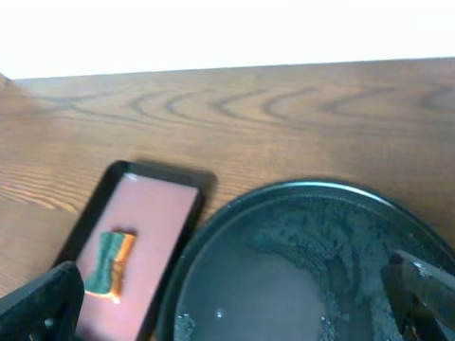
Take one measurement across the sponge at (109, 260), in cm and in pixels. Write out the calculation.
True size ≈ 9.1 cm
Edges: (100, 297), (117, 232)
Size in pixels = √((117 - 100)² + (297 - 232)²) = 67 px
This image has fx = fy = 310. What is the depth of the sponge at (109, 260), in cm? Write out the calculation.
Depth = focal length × true size / size in pixels = 310 × 9.1 / 67 = 42.1 cm
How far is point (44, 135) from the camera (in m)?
0.694
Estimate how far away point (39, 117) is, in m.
0.734
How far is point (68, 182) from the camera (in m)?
0.592
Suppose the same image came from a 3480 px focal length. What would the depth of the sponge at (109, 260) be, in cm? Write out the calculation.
Depth = focal length × true size / size in pixels = 3480 × 9.1 / 67 = 472.7 cm
